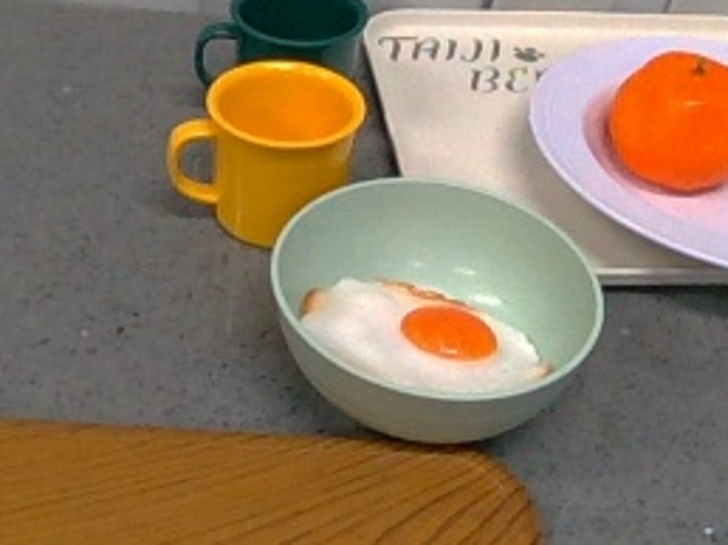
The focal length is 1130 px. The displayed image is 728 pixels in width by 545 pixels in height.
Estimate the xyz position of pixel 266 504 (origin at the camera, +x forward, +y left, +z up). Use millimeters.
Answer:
(423, 37, -84)

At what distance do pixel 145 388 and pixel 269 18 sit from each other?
253 mm

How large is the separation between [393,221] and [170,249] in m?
0.11

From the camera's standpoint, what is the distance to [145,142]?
2.046ft

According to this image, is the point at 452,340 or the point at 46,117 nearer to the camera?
the point at 452,340

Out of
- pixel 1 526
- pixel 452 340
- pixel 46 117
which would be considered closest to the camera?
pixel 1 526

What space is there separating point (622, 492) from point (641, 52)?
341mm

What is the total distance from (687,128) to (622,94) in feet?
0.15

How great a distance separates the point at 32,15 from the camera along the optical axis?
2.400ft

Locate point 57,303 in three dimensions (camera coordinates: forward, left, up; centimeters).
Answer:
(51.2, 14.1, -1.4)

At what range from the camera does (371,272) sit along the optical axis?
51.5 centimetres

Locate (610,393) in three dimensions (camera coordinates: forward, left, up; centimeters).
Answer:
(51.0, -10.6, -5.2)

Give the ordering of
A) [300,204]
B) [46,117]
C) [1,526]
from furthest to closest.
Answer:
[46,117] > [300,204] > [1,526]

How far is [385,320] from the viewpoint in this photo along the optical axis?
49.1 cm

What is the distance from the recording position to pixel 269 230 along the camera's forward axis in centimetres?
55.1

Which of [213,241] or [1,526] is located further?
[213,241]

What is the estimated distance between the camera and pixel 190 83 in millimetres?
678

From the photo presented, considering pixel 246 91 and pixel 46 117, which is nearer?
pixel 246 91

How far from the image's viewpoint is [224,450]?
1.447ft

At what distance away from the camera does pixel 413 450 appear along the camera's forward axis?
45.2 cm

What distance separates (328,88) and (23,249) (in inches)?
6.71

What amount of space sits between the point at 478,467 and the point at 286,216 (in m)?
0.16

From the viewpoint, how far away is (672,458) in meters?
0.48
